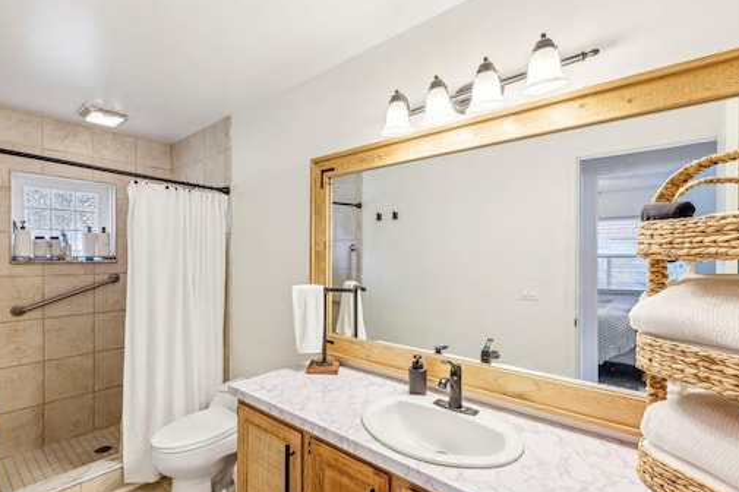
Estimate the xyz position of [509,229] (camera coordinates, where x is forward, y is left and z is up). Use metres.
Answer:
(1.49, -0.52, 0.06)

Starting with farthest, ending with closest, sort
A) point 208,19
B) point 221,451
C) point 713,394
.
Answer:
point 221,451 > point 208,19 > point 713,394

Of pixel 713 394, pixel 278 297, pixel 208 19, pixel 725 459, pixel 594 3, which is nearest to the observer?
pixel 725 459

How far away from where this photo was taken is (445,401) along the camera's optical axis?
4.68ft

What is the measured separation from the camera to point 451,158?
5.36 ft

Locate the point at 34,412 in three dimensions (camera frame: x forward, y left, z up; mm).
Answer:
(2489, 2375, -1176)

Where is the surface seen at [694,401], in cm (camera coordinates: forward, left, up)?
(90, -71, -35)

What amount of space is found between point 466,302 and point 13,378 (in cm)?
301

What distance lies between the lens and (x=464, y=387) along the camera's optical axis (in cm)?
151

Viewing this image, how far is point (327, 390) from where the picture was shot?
1584 mm

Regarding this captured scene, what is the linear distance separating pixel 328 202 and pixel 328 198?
0.02 m

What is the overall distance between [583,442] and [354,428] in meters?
0.68

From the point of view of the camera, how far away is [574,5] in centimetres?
135

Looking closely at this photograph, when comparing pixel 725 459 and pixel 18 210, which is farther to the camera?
pixel 18 210

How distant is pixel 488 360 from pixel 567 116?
2.95ft

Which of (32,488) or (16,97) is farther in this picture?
(16,97)

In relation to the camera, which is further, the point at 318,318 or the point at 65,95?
the point at 65,95

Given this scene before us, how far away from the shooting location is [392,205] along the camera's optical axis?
1.83 meters

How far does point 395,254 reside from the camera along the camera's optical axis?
1.80 m

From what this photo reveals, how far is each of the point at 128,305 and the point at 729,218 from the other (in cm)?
255

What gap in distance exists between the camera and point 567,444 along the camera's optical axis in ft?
3.82

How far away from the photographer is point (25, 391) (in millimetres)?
2457

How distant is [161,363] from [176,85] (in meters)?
1.69
